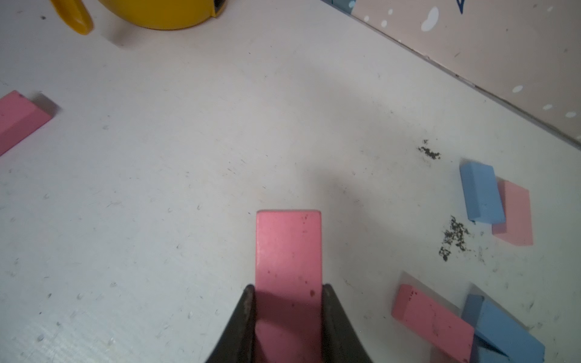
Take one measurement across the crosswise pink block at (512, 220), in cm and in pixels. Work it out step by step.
Real size: about 6.3 cm
Opposite edges: (512, 183), (512, 243)
Size in pixels = 243 - 183 = 60 px
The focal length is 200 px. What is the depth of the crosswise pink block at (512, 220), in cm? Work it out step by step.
Depth = focal length * real size / size in pixels = 200 * 6.3 / 60 = 21.0 cm
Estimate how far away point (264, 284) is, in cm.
8.6
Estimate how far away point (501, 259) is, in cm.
21.3
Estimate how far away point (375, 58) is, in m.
0.28
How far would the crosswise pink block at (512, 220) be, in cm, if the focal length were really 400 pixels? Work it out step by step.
Depth = focal length * real size / size in pixels = 400 * 6.3 / 60 = 42.0 cm
